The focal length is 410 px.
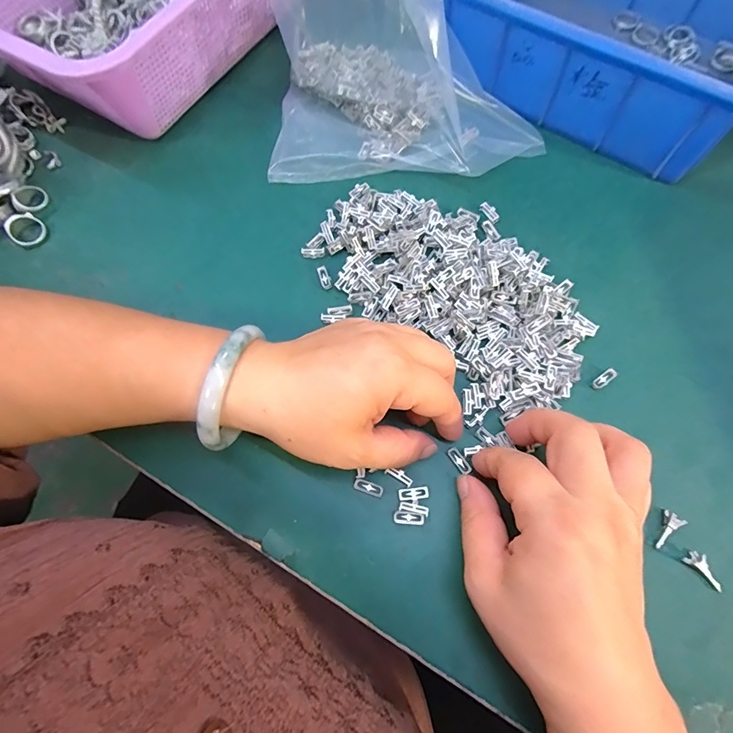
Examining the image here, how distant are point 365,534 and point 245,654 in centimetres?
7.8

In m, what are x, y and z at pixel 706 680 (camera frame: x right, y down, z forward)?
(0.166, 0.154, 0.200)

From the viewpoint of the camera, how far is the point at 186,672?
0.539 ft

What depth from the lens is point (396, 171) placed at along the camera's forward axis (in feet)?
1.033

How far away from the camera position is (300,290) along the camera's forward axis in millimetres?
282

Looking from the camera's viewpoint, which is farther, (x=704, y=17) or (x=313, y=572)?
(x=704, y=17)

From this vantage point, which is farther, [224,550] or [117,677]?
[224,550]

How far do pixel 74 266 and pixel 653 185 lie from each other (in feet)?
1.396

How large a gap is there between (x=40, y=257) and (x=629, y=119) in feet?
1.413

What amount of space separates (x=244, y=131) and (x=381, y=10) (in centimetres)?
14.4

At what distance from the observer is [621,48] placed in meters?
0.259

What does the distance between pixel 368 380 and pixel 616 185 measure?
0.865ft

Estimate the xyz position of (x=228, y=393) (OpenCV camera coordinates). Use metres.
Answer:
(-0.065, 0.013, 0.193)

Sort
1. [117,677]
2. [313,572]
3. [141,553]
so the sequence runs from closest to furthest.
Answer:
1. [117,677]
2. [141,553]
3. [313,572]

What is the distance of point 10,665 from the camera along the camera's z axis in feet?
0.458

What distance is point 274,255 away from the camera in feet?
0.958

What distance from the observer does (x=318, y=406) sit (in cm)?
18.6

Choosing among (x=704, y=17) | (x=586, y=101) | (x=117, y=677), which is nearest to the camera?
(x=117, y=677)

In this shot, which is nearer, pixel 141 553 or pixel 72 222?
pixel 141 553

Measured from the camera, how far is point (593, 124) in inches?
11.92

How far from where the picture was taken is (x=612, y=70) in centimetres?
27.0

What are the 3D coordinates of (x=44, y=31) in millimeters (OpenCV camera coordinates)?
(-274, -285, 348)

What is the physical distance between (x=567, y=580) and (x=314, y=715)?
0.399ft
